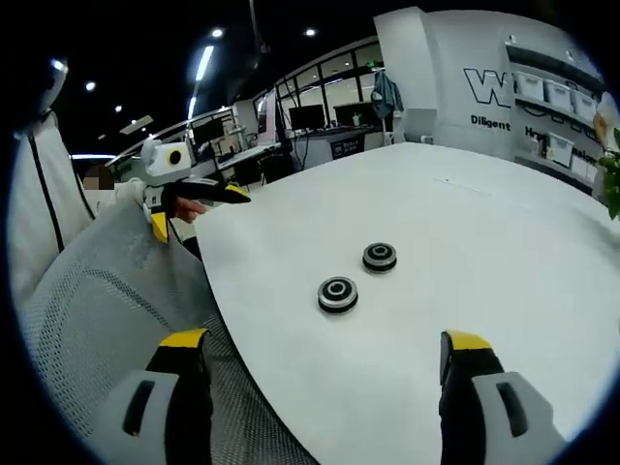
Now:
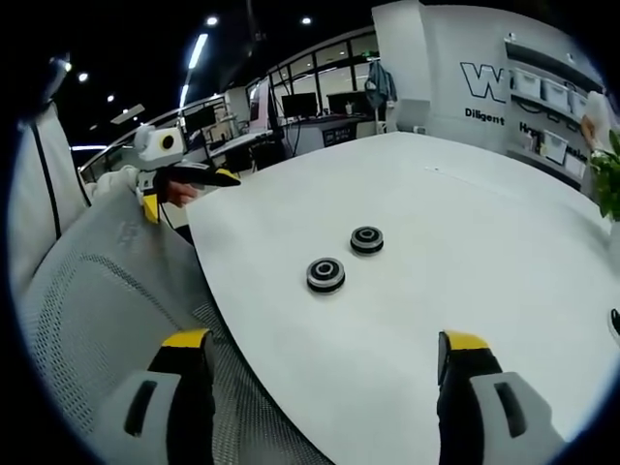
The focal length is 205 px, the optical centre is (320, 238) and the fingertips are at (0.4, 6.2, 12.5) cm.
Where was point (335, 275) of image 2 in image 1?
[348, 295]
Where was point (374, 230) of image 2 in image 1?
[387, 246]
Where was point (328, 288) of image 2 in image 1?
[341, 308]
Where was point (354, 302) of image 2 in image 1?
[366, 322]
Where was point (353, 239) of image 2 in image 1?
[365, 257]
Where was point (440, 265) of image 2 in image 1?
[453, 280]
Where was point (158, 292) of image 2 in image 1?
[164, 309]
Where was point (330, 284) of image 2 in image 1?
[342, 305]
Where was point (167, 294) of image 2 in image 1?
[173, 312]
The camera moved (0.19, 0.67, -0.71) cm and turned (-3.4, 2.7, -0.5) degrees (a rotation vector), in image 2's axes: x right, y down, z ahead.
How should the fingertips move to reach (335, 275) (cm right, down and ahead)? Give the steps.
In image 1: (348, 295)
Lens distortion: small
With the camera's turn undone = (348, 295) rotated by (3.4, -2.7, 0.5) degrees = (337, 282)
Disparity in y = 282 − 275 = 7 px, too small to triangulate
Depth ≈ 21.6 cm
Right of the camera = (x − centre x) × depth / focal length = (335 − 320) × 21.6 / 205 = 1.6 cm
Down from the camera = (y − centre y) × depth / focal length = (275 − 238) × 21.6 / 205 = 3.9 cm
From the fingertips = (right, down, depth) − fingertips = (1.6, 3.9, 21.6) − (0.4, 6.2, 12.5) = (1.2, -2.3, 9.1) cm
If I closed now, would that point be between the fingertips? no
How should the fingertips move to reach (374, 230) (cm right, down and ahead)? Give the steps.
In image 1: (387, 246)
Lens distortion: small
With the camera's turn undone = (387, 246) rotated by (3.4, -2.7, 0.5) degrees = (376, 234)
Disparity in y = 234 − 230 = 4 px, too small to triangulate
Depth ≈ 26.8 cm
Right of the camera ≈ 7.2 cm
Down from the camera ≈ -1.1 cm
From the fingertips = (right, down, depth) − fingertips = (7.2, -1.1, 26.8) − (0.4, 6.2, 12.5) = (6.8, -7.3, 14.3) cm
If I closed now, would that point be between the fingertips? no
